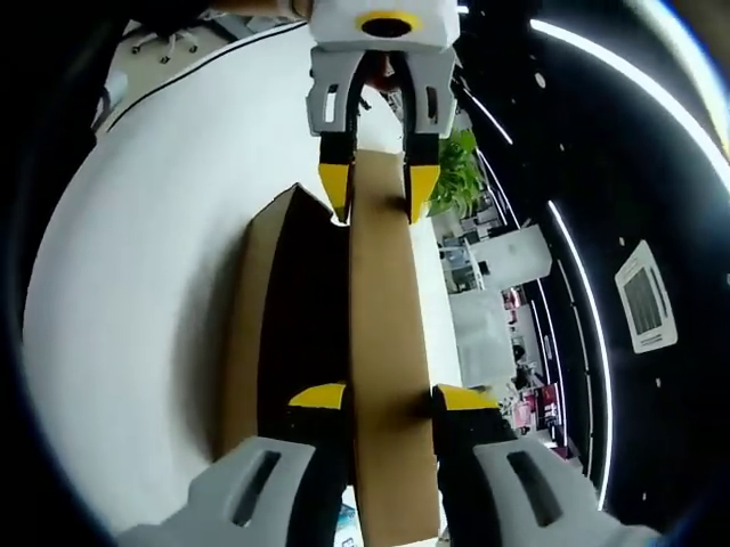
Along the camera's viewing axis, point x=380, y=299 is 13.7 centimetres out.
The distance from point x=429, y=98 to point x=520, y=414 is 378.3 centimetres.
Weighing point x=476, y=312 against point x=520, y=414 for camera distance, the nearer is point x=476, y=312.
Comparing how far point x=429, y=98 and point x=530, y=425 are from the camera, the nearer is point x=429, y=98.
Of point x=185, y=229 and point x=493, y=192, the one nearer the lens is point x=185, y=229.
